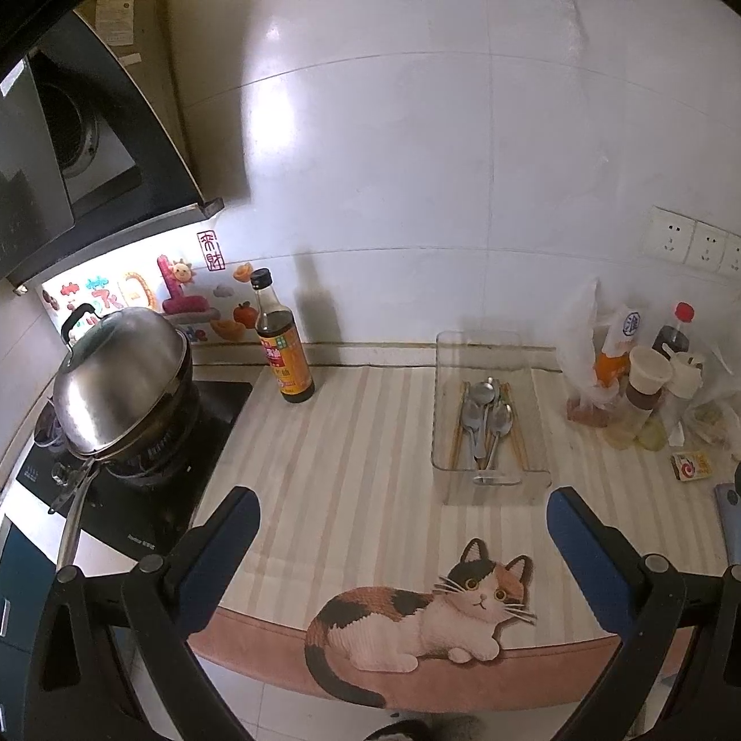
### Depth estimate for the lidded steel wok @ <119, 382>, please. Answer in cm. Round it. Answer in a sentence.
The lidded steel wok @ <119, 382> lies at roughly 39 cm from the camera.

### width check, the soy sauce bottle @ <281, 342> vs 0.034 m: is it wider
yep

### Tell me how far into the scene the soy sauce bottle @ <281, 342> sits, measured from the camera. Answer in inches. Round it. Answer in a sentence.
The depth of the soy sauce bottle @ <281, 342> is 20 in.

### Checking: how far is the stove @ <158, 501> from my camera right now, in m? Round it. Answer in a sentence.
The stove @ <158, 501> lies at roughly 0.46 m from the camera.

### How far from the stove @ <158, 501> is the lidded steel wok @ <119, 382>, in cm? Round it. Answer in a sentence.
The stove @ <158, 501> lies at a distance from the lidded steel wok @ <119, 382> of about 21 cm.

